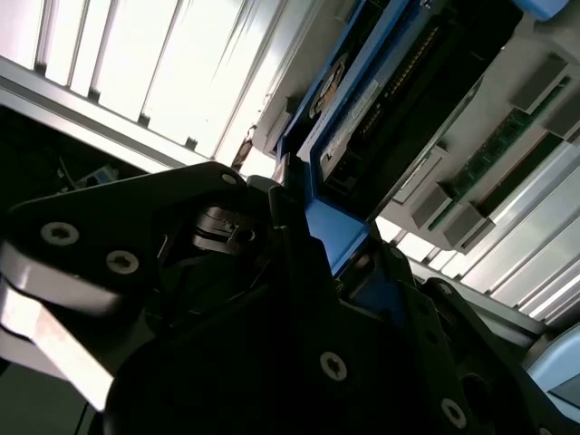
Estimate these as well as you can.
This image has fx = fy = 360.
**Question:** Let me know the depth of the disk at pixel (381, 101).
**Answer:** 118 mm

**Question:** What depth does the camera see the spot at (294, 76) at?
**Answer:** 256 mm

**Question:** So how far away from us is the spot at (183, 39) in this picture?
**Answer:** 250 mm

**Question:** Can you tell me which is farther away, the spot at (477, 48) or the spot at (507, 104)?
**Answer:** the spot at (507, 104)

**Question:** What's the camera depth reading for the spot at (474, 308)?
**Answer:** 375 mm

